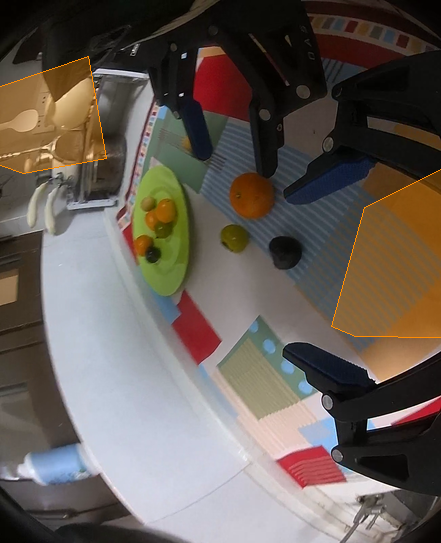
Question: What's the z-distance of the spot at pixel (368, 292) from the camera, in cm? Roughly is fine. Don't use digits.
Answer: thirteen centimetres

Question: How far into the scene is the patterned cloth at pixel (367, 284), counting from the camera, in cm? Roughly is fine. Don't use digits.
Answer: thirteen centimetres

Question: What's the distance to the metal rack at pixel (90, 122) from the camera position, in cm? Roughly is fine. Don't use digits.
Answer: thirty-two centimetres

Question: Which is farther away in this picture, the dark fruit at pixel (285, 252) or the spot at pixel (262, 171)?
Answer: the dark fruit at pixel (285, 252)

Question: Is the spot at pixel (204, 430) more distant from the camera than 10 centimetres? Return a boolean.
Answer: true

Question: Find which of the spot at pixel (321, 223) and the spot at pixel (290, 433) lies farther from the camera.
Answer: the spot at pixel (290, 433)

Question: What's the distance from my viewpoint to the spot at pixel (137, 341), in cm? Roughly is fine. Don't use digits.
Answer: thirty-two centimetres

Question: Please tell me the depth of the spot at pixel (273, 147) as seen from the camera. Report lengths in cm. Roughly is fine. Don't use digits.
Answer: eleven centimetres

